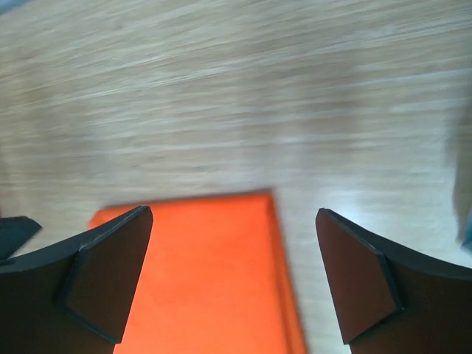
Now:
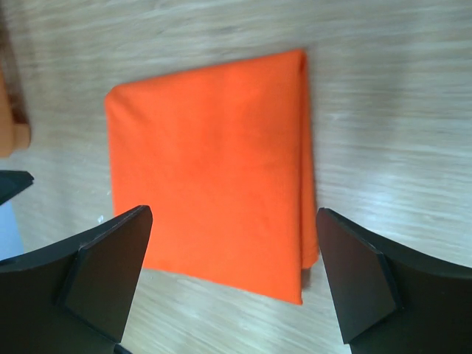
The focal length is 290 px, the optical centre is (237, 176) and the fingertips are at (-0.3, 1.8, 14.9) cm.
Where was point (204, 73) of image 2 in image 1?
[183, 204]
